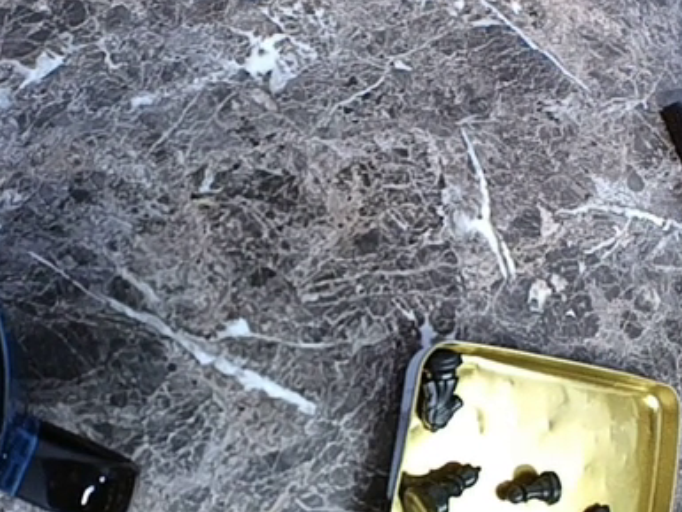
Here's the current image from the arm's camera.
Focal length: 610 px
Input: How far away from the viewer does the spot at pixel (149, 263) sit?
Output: It's roughly 20.6 centimetres from the lens.
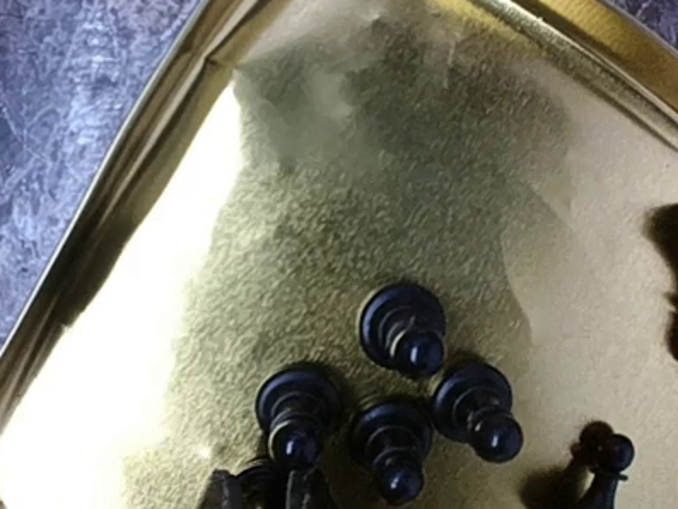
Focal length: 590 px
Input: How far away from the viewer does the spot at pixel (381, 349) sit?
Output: It's roughly 10.1 centimetres from the lens.
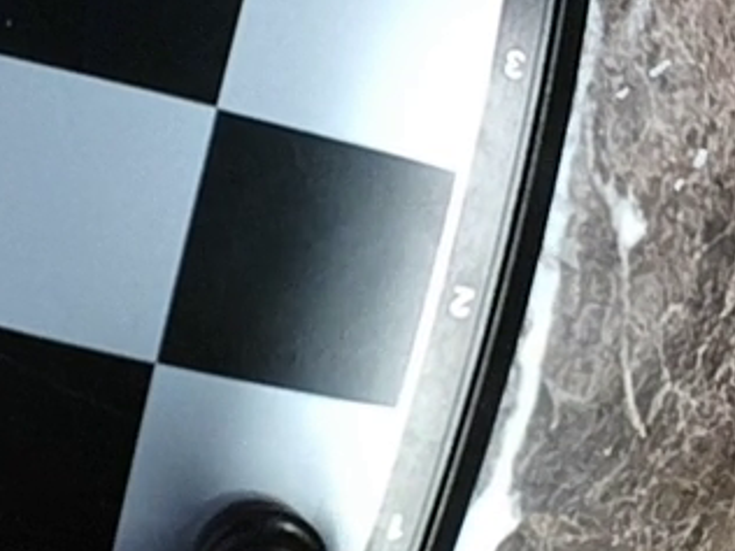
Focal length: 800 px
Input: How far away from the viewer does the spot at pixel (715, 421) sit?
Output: It's roughly 13.9 centimetres from the lens.
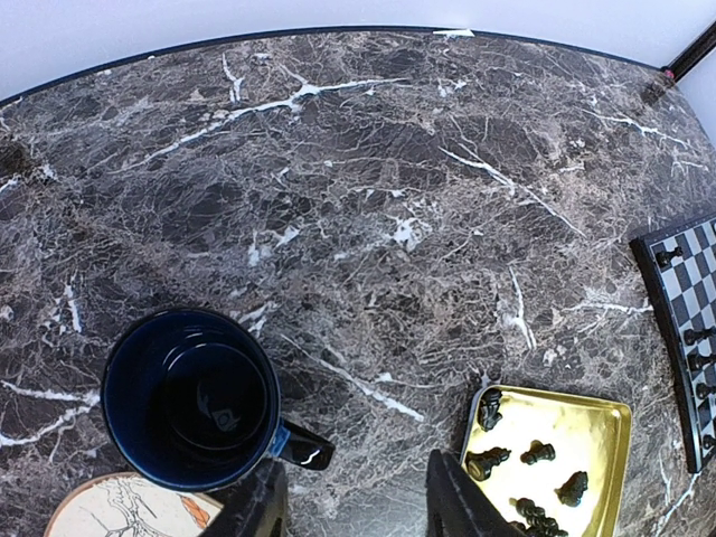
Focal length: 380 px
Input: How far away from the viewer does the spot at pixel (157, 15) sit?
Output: It's roughly 30.0 centimetres from the lens.
